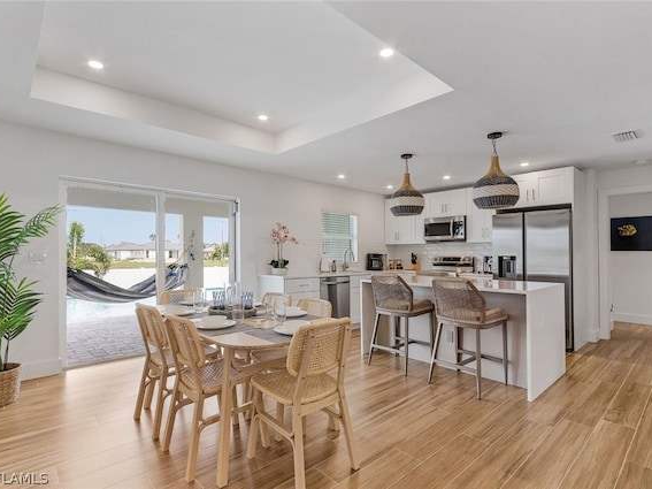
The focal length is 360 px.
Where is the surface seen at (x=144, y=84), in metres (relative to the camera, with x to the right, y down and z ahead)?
(-1.57, -1.38, 3.14)

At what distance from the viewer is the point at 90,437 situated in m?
2.43

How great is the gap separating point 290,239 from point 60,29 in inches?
143

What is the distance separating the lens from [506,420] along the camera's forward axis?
2.59 metres

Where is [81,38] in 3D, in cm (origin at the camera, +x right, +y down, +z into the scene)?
(-165, -139, 246)

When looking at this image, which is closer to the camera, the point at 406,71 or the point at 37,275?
the point at 406,71

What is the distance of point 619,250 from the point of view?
586cm

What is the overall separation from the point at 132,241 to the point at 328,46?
3.22 metres

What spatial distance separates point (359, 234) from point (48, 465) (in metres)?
5.33

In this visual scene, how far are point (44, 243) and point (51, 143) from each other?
3.30 feet

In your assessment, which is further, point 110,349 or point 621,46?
point 110,349

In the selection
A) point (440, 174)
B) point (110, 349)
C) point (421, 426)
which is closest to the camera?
point (421, 426)

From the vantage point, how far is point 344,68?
9.25ft

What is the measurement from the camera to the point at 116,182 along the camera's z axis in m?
4.07

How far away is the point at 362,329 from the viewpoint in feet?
14.1

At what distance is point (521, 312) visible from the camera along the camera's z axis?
3.28 m

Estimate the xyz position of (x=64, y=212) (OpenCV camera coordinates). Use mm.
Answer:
(-2735, -338, 3838)

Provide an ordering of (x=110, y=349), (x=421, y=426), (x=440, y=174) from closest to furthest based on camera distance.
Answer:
(x=421, y=426) < (x=110, y=349) < (x=440, y=174)

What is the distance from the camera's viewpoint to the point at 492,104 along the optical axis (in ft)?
9.38

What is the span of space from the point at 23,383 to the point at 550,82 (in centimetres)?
511

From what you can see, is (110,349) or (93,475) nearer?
(93,475)

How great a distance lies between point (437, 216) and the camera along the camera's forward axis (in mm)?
6284

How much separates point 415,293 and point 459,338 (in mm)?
698
